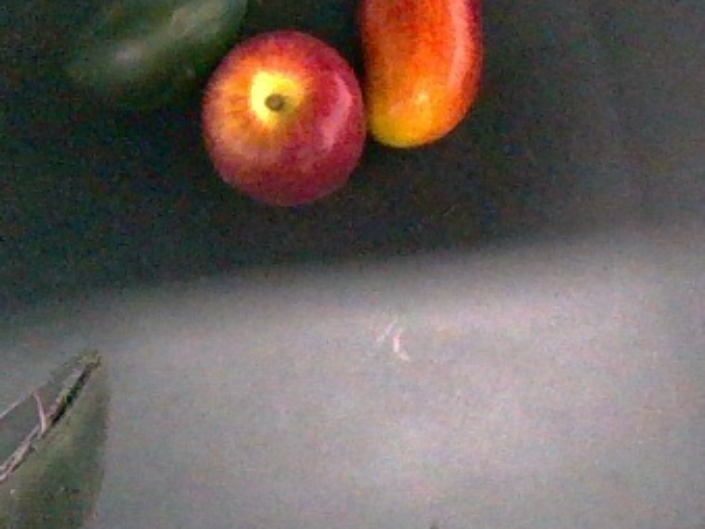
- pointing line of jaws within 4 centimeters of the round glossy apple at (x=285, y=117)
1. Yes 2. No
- 2.
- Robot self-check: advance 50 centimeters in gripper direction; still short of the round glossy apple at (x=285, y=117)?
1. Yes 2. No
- 2.
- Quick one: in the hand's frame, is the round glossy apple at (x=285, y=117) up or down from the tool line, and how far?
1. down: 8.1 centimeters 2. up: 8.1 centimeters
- 1.
